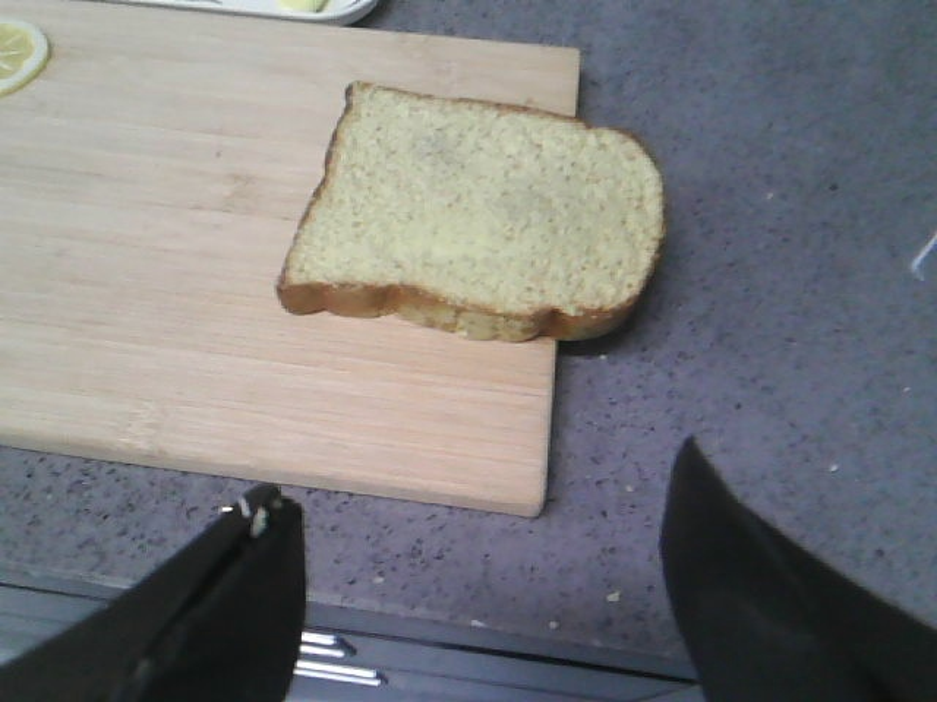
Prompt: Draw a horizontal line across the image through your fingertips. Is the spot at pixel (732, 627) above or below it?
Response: Below.

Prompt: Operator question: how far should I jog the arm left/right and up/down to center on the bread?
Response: 0.1 cm to the left, 1.3 cm up.

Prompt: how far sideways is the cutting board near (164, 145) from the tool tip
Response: 14.0 cm to the left.

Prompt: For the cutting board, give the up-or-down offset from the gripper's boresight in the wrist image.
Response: 3.5 cm up.

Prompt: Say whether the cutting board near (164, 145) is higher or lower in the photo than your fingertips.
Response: Higher.

